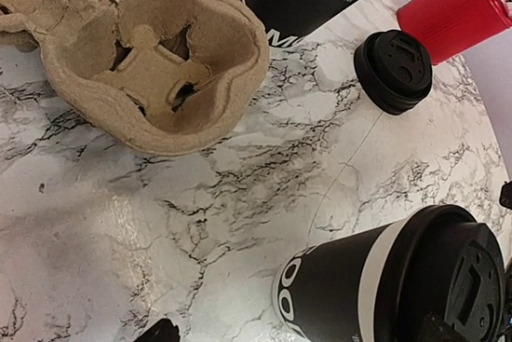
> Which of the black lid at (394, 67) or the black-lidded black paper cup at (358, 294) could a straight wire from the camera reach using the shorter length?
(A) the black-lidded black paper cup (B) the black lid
A
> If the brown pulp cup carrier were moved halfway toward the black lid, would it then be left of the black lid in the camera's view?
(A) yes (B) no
A
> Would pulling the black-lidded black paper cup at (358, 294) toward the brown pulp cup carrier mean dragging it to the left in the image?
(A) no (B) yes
B
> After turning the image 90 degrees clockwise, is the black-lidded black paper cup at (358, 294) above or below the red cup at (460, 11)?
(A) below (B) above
B
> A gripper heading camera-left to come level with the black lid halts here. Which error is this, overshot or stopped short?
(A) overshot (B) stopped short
A
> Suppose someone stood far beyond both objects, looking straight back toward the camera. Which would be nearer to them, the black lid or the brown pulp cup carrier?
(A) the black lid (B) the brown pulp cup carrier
A
